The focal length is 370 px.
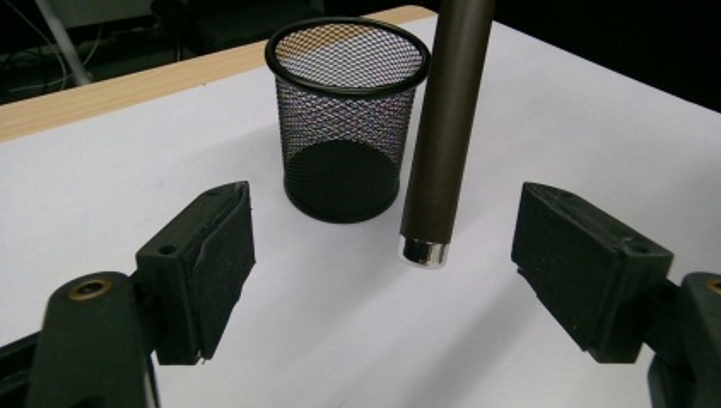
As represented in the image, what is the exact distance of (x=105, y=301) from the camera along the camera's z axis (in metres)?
0.063

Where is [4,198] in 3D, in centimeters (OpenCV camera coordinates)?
(-23.2, -0.3, 24.0)

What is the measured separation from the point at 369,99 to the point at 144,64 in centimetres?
183.5

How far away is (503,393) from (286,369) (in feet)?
0.349

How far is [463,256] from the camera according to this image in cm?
23.4

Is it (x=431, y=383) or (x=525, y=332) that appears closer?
(x=431, y=383)

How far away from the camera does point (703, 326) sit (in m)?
0.056

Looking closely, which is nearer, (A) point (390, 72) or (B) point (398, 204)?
(A) point (390, 72)

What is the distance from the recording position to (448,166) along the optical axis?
12.4cm

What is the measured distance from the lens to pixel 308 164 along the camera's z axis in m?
0.219

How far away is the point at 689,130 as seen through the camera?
352 millimetres

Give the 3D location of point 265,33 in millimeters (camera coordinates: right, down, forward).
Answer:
(-241, -434, 940)

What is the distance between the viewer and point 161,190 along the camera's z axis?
0.256 meters

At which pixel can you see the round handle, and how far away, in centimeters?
[443,128], 12.4 centimeters

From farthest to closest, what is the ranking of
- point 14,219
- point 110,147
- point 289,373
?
point 110,147 > point 14,219 > point 289,373

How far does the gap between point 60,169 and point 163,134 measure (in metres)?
0.073

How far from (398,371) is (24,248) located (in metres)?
0.226

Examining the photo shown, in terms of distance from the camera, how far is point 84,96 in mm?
361
